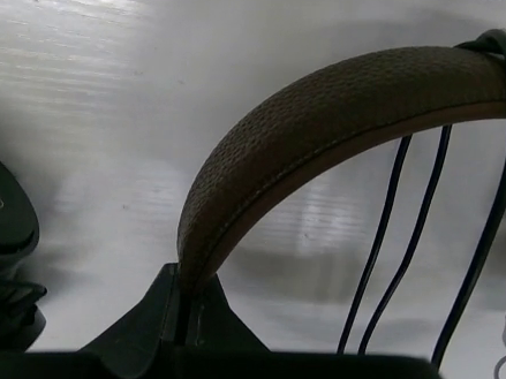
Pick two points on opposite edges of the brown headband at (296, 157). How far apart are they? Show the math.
Real span ≈ 8.0 cm
Edges: (180, 223), (482, 54)
Span in the image = √((482 − 180)² + (223 − 54)²) = 346 px
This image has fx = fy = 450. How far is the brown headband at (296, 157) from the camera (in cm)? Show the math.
Distance from the camera = focal length × real span / span in the image = 450 × 8.0 / 346 = 10.4 cm
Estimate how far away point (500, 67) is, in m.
0.097
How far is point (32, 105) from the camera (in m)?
0.163
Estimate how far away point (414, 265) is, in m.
0.211
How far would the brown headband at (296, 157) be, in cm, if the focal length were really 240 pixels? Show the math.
Distance from the camera = focal length × real span / span in the image = 240 × 8.0 / 346 = 5.5 cm
